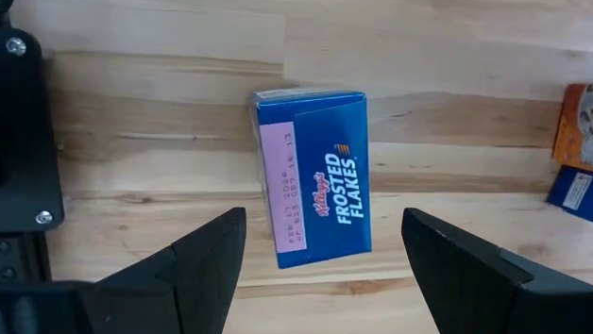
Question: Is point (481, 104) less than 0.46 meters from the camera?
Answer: Yes

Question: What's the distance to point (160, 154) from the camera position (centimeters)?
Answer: 22.9 centimeters

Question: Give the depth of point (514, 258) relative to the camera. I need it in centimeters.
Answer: 6.9 centimeters

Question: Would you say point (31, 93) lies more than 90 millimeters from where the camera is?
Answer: Yes

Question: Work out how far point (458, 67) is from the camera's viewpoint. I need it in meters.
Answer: 0.251 meters

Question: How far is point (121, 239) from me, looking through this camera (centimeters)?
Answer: 24.2 centimeters

